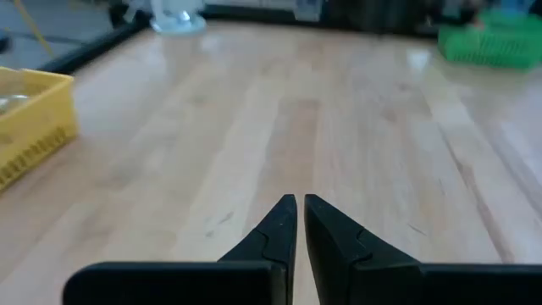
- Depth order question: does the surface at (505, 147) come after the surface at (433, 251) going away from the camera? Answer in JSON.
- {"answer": true}
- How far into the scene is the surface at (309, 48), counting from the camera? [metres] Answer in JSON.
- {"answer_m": 0.481}
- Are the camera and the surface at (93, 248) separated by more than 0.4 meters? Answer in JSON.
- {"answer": false}
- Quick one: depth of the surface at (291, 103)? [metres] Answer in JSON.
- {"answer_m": 0.344}
